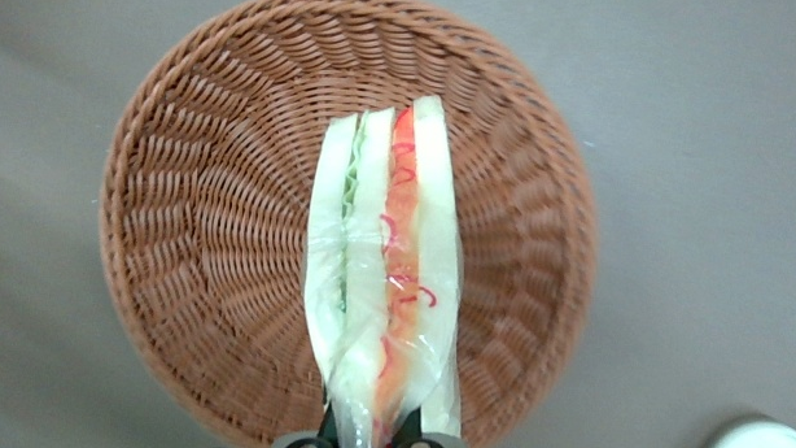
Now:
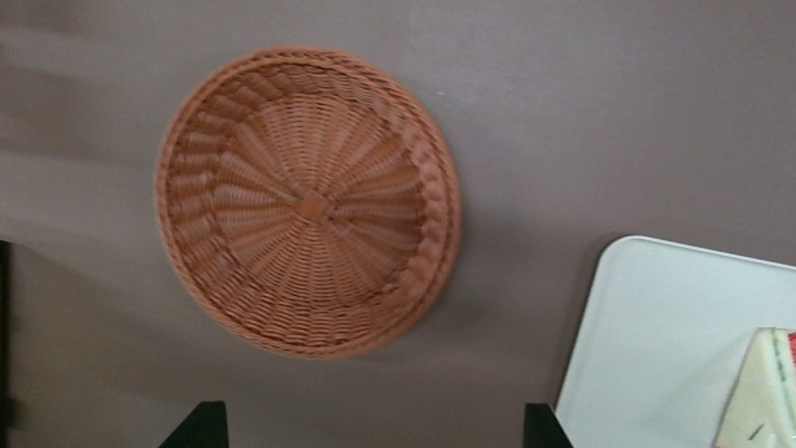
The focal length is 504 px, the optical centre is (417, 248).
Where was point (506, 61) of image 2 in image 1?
[699, 131]
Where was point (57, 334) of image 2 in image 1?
out of view
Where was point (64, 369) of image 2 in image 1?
out of view
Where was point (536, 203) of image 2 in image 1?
[661, 337]
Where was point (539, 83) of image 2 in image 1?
[733, 178]
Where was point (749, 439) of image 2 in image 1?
out of view
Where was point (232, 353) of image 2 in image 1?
[157, 399]
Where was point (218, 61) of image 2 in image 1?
out of view
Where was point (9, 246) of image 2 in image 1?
out of view
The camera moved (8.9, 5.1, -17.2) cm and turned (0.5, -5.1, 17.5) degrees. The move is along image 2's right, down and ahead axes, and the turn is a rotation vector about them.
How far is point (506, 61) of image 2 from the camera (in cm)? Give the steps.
Match in image 1: (699, 131)
Lens distortion: small
Without the rotation = (699, 131) rotated by (-0.5, 5.1, -17.5) degrees = (708, 39)
Disparity in x = 708 - 506 = 202 px
Pixels from centre = 708 - 417 = 291 px
Depth = (focal length × move right - pixels from centre × move ahead) / disparity = (504 × 8.9 - 291 × (-17.2)) / 202 = (4485.6 - (-5005.2)) / 202 = 9490.8 / 202 = 47.0 cm
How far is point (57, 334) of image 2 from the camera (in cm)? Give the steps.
Match in image 1: out of view, so can't triangulate
Depth by eye ≈ 59.4 cm
